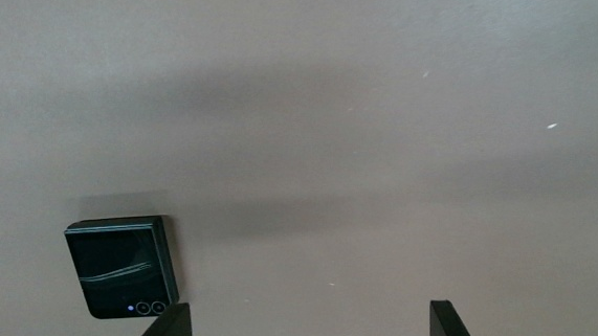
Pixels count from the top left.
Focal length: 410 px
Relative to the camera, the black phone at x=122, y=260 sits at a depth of 0.313 meters.
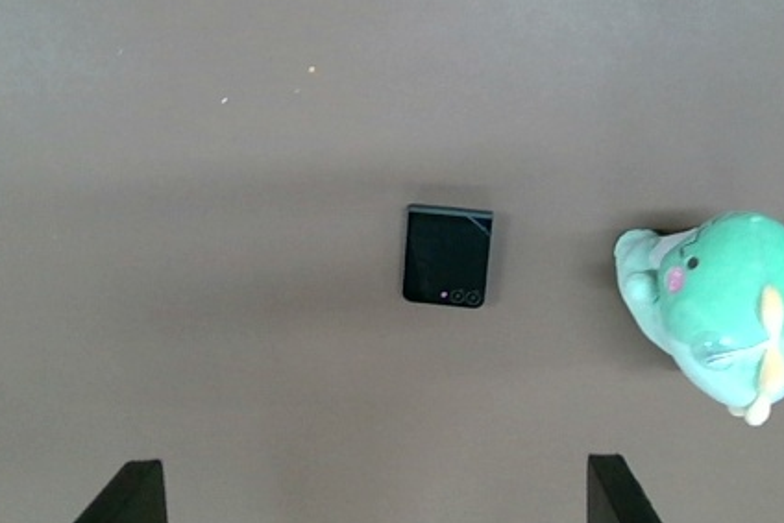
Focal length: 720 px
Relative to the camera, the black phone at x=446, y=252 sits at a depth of 0.605 meters.
